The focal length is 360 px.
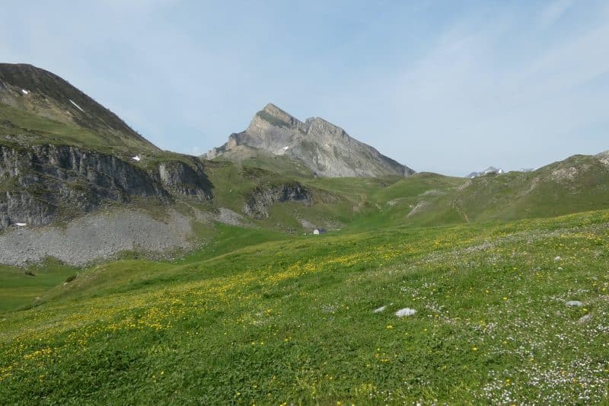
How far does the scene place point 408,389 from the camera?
1176 centimetres

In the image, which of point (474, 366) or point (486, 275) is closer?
point (474, 366)

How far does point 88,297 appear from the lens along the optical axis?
4575cm

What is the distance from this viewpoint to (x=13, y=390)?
1428 centimetres

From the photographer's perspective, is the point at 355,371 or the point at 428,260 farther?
the point at 428,260

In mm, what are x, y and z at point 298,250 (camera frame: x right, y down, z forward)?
(-871, 6457, 48000)

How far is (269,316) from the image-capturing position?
20.6 m

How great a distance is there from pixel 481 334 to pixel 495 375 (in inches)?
109

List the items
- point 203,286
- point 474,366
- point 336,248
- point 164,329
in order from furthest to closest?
point 336,248 > point 203,286 > point 164,329 > point 474,366

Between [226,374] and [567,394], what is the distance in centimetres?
1158

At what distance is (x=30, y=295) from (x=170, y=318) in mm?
64036

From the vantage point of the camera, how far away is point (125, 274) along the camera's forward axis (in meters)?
60.1

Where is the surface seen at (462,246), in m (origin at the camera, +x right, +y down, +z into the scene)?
(14.02, 3.85, 31.64)

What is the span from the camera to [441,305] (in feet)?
58.2

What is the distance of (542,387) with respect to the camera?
34.1 feet

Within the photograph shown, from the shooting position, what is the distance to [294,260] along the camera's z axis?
4184cm

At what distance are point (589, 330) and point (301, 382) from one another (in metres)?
10.4

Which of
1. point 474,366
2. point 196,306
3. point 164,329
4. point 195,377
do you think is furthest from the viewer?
point 196,306

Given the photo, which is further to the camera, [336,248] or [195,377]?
[336,248]

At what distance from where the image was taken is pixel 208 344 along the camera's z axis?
17.4m

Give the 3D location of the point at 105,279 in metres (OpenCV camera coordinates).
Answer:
(-32.72, 12.64, 58.59)

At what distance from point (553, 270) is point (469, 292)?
493 cm

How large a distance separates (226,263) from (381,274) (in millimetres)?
29546
